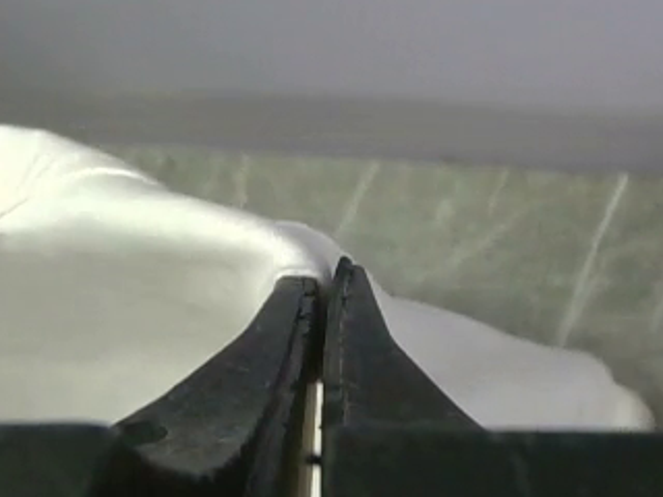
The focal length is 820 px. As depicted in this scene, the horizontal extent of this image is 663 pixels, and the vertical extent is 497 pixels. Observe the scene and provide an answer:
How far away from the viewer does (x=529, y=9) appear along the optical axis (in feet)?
1.09

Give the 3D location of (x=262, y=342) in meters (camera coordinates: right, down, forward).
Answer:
(-0.009, 0.012, 0.104)

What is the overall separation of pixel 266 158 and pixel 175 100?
2.94 inches

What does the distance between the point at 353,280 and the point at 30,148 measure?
0.549ft

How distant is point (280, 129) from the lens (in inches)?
19.86

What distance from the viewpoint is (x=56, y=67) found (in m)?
0.48

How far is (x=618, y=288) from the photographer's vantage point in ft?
1.46

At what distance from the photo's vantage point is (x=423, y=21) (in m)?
0.36

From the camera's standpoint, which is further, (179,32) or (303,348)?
(179,32)

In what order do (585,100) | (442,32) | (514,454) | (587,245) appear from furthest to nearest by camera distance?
(587,245)
(585,100)
(442,32)
(514,454)

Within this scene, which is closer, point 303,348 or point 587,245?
point 303,348

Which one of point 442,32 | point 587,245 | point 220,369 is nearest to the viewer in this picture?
point 220,369

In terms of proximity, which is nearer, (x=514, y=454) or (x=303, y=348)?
(x=514, y=454)

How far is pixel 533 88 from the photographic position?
39.5 centimetres

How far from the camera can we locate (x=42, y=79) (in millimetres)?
503

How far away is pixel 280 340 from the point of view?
0.10 m

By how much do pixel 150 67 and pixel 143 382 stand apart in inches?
9.69

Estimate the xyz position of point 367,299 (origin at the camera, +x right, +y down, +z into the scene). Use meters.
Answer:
(0.005, 0.007, 0.123)

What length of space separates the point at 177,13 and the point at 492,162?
0.20 meters

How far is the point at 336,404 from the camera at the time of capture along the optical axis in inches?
3.35

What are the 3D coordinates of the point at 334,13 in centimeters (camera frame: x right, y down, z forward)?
(0.1, -10.8, 36.6)

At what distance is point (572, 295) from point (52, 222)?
0.30 m

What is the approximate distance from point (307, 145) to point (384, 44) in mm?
144
